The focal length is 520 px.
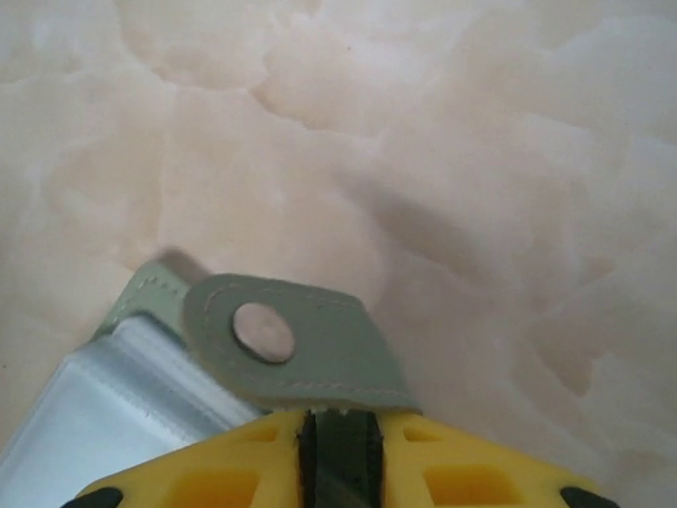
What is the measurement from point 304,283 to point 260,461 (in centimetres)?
4.0

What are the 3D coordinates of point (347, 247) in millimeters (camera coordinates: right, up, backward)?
(2, 1, -104)

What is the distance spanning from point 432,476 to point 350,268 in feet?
0.145

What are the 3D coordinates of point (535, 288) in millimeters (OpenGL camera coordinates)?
(37, -6, -97)

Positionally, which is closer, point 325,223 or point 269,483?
point 269,483

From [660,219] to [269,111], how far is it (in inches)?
3.08

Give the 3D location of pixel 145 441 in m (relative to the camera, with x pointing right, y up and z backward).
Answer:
(-0.037, -0.036, -0.100)

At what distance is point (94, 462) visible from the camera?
0.335 ft

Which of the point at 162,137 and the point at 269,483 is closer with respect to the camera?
the point at 269,483

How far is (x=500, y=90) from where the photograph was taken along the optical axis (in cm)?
10.0

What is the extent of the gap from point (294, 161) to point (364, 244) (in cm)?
2.2

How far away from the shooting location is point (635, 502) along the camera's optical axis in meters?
0.093

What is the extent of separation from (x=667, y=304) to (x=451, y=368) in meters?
0.040

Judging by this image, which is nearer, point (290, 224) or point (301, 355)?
point (301, 355)

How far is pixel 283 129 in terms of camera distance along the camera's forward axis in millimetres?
107

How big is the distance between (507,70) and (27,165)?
0.351ft

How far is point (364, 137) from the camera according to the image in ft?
0.342

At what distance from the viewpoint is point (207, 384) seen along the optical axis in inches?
4.03

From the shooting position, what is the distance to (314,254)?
10.5 cm

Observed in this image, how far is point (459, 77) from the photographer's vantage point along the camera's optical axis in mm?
101

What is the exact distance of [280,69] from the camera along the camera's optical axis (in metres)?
0.108
